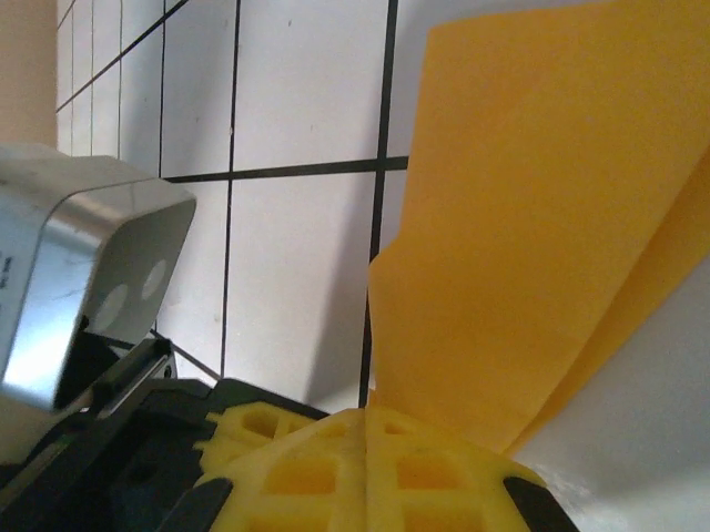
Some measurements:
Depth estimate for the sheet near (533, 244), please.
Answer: 9.5cm
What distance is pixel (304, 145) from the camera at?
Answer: 16.2cm
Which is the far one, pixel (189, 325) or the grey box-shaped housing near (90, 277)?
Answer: pixel (189, 325)
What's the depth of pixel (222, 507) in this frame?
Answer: 5.7cm
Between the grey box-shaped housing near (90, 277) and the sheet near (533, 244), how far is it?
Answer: 8.6cm
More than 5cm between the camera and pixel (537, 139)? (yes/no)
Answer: yes
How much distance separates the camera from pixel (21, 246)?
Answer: 7.2cm
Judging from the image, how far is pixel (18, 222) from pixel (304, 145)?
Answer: 10.5cm
